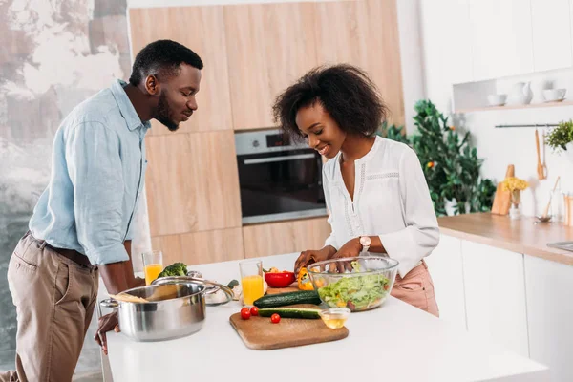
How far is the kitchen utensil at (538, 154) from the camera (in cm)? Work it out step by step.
Edges: (535, 128), (542, 180)
Real size: about 29.6 cm
Size in pixels = sqrt((542 - 535)^2 + (180 - 128)^2) = 52 px
Focal length: about 700 px
Depth = focal length * real size / size in pixels = 700 * 29.6 / 52 = 398.5 cm
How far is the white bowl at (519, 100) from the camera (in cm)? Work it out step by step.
Edges: (506, 100), (530, 100)
Real size: about 13.5 cm
Size in pixels = 530 - 506 = 24 px
Depth = focal length * real size / size in pixels = 700 * 13.5 / 24 = 393.8 cm
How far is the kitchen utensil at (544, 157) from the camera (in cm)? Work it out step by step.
Edges: (543, 130), (545, 178)
Real size: about 27.4 cm
Size in pixels = sqrt((545 - 543)^2 + (178 - 130)^2) = 48 px
Depth = focal length * real size / size in pixels = 700 * 27.4 / 48 = 399.6 cm
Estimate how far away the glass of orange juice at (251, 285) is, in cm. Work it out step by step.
Edges: (248, 259), (252, 305)
Real size: about 14.8 cm
Size in pixels = sqrt((252 - 248)^2 + (305 - 259)^2) = 46 px
Depth = focal length * real size / size in pixels = 700 * 14.8 / 46 = 225.2 cm
